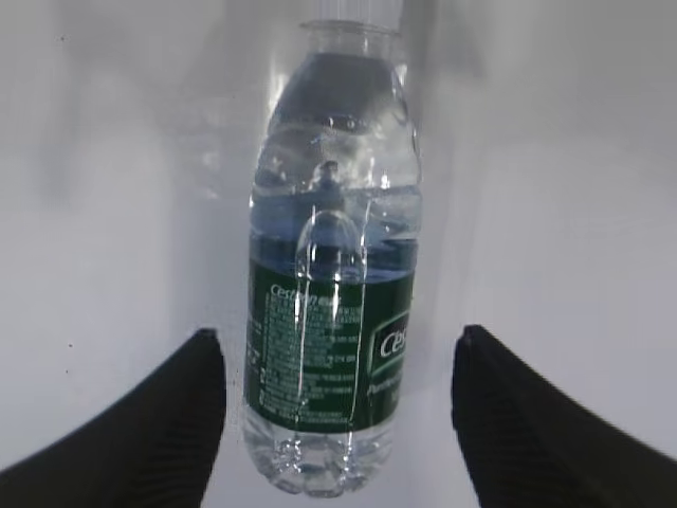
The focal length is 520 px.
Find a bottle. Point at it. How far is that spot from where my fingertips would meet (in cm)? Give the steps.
Where the fingertips would meet: at (335, 343), depth: about 12.1 cm
Bottle: at (336, 196), depth: about 16.0 cm
Forward = object depth - fingertip depth = 16.0 - 12.1 = 3.9 cm
Right of the fingertips: about 0.0 cm
Down from the fingertips: about -3.7 cm
Straight-line distance = sqrt(forward^2 + right^2 + down^2) = sqrt(3.9^2 + 0.0^2 + (-3.7)^2) = 5.4 cm
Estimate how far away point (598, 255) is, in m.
0.22
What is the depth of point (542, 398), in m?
0.09
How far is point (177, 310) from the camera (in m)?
0.23
